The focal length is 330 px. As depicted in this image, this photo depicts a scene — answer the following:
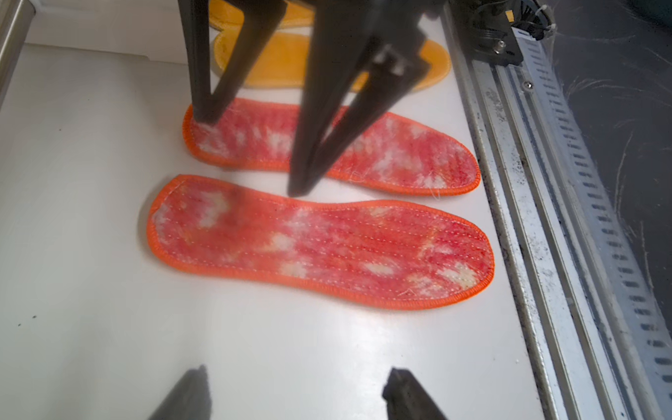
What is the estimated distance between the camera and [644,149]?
399 mm

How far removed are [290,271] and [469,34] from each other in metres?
0.33

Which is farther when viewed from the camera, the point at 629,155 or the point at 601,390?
the point at 629,155

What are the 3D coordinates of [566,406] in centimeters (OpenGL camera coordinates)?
(15.1, -12.1, -24.3)

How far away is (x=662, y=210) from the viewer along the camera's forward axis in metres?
0.36

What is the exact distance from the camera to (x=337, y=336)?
209 millimetres

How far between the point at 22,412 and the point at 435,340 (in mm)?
229

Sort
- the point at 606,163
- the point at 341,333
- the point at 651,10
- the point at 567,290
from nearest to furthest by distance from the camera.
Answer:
the point at 341,333
the point at 567,290
the point at 606,163
the point at 651,10

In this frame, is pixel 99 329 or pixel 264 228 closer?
pixel 99 329

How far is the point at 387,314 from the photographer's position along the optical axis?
226 mm

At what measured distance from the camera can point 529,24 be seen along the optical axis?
0.44m

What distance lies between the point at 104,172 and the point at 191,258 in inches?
3.24

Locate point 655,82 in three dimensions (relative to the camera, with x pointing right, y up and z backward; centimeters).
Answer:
(40.8, 15.6, -47.3)

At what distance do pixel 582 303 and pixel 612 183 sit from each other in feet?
0.46

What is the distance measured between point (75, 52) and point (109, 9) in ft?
0.16

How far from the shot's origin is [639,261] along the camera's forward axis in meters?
0.32

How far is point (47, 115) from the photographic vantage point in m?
0.20

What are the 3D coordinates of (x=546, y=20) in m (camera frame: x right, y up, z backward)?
(0.266, 0.229, -0.452)

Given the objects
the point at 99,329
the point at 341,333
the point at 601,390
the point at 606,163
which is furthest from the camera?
the point at 606,163

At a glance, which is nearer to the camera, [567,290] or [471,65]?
[567,290]

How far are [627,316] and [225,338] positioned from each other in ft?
1.01

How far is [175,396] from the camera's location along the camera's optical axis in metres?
0.08

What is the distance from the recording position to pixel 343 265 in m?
0.22
